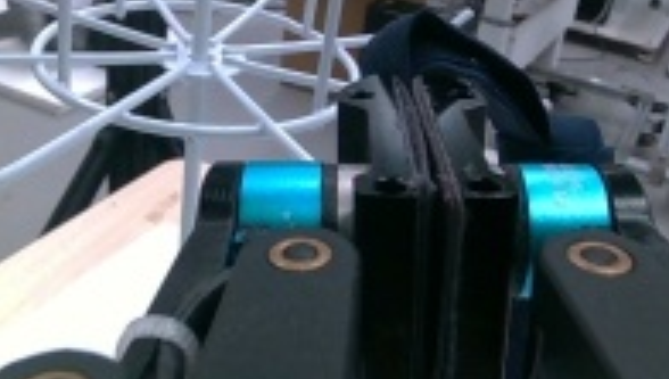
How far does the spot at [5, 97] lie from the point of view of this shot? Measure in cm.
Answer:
~202.8 cm.
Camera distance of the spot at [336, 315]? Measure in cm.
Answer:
~6.6 cm.
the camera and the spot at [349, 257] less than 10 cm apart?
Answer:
Yes.
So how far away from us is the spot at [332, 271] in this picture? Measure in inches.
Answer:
~2.8 in.
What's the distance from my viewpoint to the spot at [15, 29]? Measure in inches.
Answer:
~85.8 in.
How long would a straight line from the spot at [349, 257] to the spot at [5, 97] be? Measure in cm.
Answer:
~217.2 cm.
